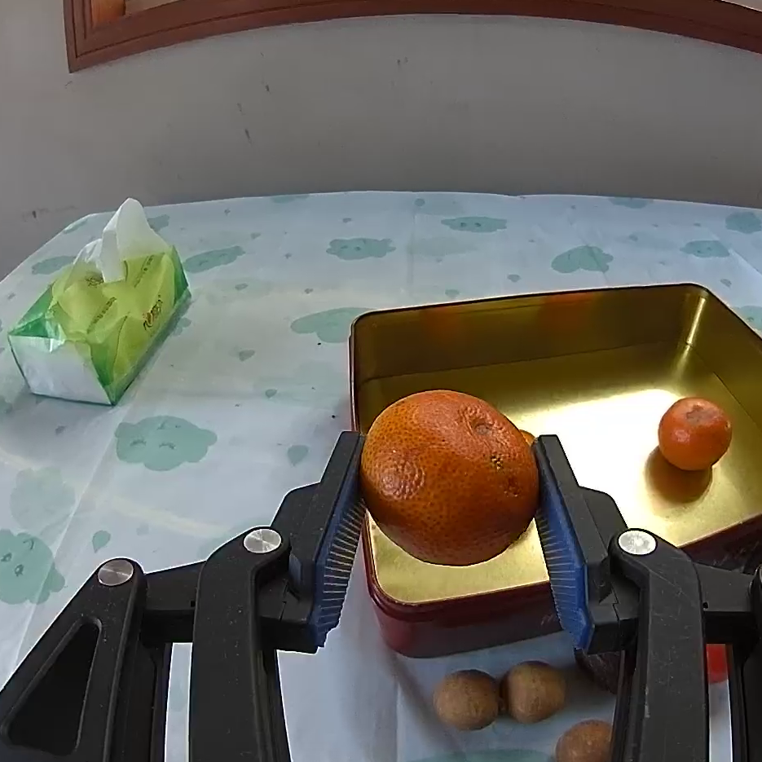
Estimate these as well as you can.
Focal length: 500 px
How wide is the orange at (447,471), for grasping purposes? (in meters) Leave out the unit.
0.040
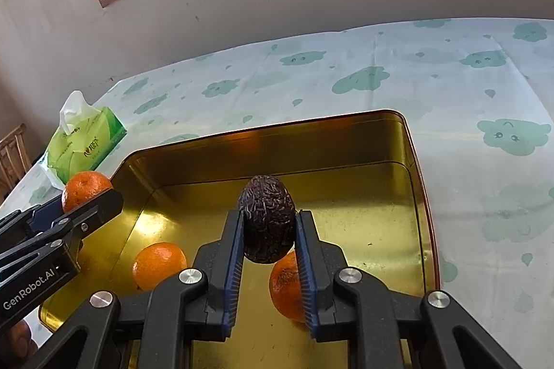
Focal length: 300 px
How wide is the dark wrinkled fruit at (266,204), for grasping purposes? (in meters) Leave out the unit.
0.020
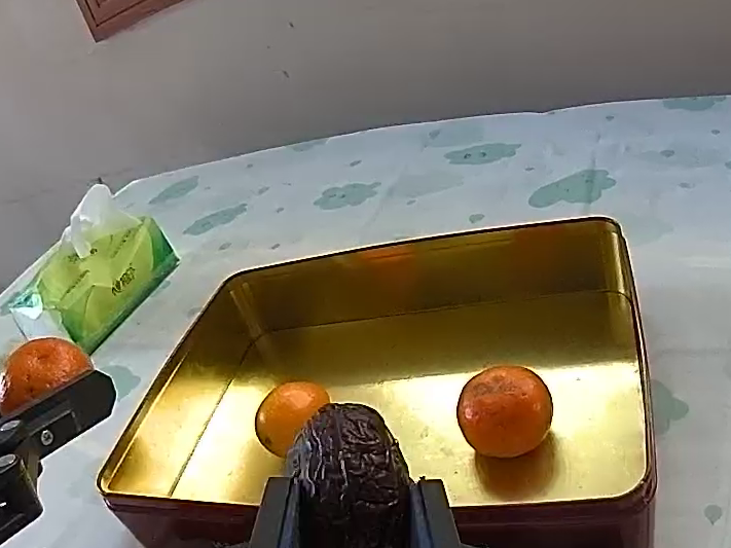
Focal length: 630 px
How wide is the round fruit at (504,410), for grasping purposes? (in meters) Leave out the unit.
0.041
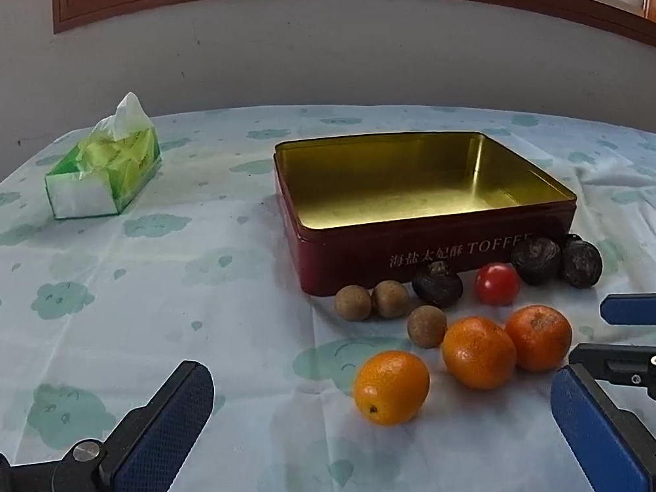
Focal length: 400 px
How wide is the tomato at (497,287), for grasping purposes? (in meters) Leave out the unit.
0.031
